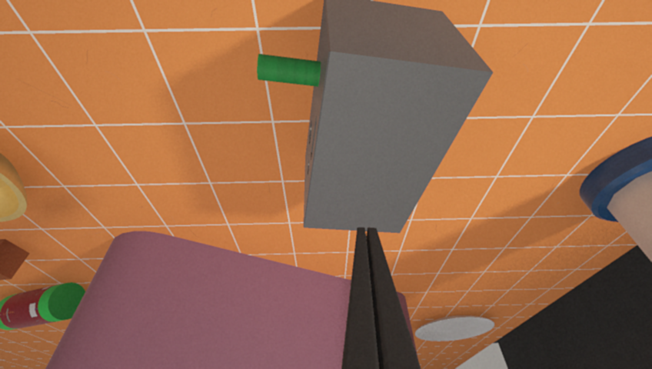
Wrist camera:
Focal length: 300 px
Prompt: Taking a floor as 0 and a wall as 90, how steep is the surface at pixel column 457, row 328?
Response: 2°

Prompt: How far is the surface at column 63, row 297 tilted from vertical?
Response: 0°

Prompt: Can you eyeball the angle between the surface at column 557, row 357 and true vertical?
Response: 0°

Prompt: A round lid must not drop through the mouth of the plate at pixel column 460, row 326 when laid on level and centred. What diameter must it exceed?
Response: 12.7 cm

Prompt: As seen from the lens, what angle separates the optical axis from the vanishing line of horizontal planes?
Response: 42°

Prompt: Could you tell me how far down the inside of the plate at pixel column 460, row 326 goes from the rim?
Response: 0.9 cm

